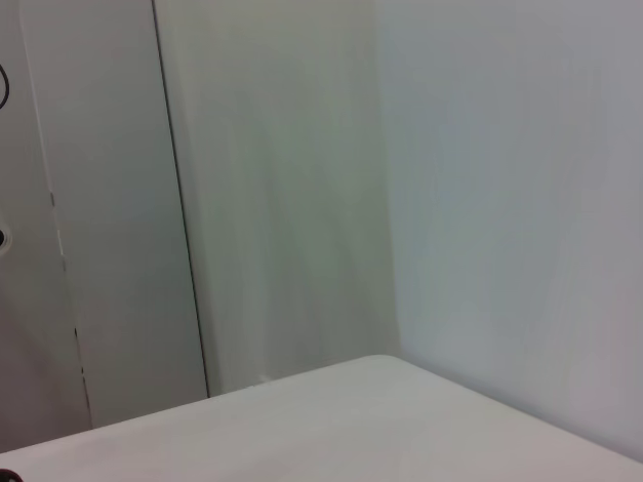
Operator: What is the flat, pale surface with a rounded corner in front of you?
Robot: A white tabletop
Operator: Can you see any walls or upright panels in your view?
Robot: Yes
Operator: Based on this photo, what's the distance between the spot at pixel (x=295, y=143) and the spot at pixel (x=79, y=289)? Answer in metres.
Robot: 0.9 meters
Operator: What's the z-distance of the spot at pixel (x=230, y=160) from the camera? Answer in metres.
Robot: 1.5 meters
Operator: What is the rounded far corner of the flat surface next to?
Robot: It is next to the pale upright walls or panels behind it.
